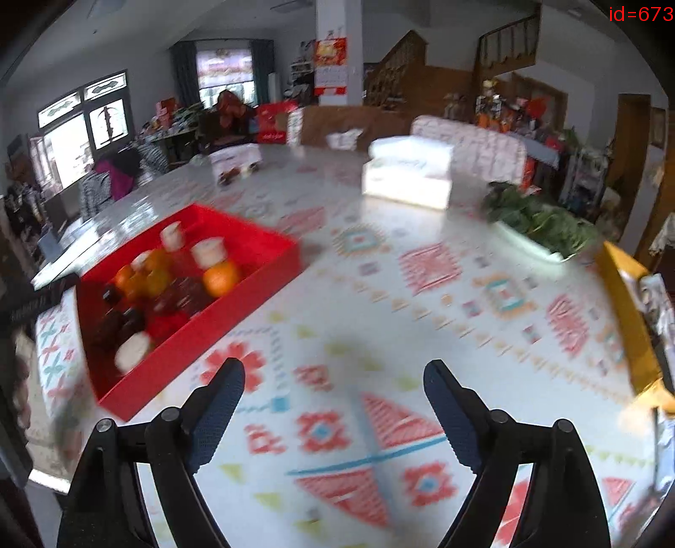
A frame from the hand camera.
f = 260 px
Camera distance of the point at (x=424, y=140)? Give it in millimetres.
355 mm
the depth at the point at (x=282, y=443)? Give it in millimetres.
145 mm
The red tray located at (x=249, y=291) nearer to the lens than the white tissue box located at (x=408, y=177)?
Yes
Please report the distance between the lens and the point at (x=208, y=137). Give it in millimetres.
2762 mm
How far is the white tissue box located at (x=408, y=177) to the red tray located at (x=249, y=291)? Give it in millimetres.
300 mm
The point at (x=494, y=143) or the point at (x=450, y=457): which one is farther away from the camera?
The point at (x=494, y=143)
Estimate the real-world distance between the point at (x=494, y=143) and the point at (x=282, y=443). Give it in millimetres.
955 mm
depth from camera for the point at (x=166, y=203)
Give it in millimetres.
462 mm
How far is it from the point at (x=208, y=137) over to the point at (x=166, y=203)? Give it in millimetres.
3263 mm
